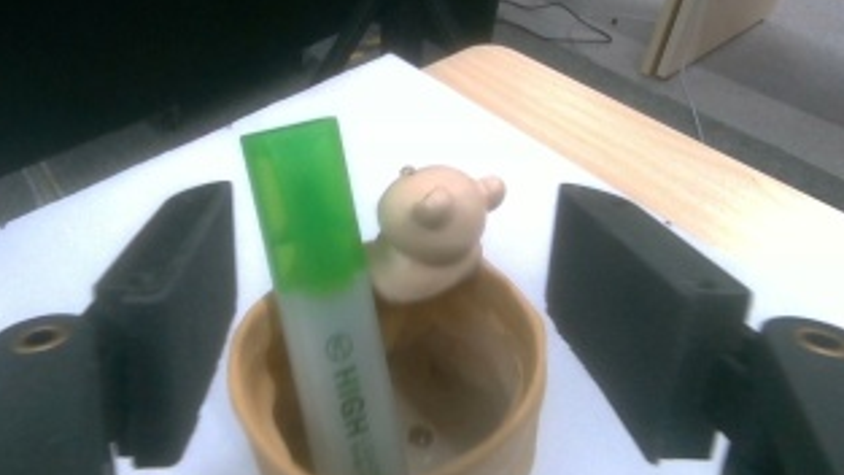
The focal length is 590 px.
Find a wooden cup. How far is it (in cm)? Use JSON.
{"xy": [473, 398], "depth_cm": 17.3}
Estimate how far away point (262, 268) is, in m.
0.27
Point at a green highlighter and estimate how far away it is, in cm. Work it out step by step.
Position in the image: (319, 292)
Edge pixels: (280, 316), (373, 297)
Apparent size = √((373 - 280)² + (316 - 297)²) = 95 px
Actual size ≈ 2.4 cm
Distance from the camera = focal length × actual size / apparent size = 590 × 2.4 / 95 = 14.9 cm
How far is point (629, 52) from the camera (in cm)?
163.0
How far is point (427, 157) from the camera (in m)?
0.31
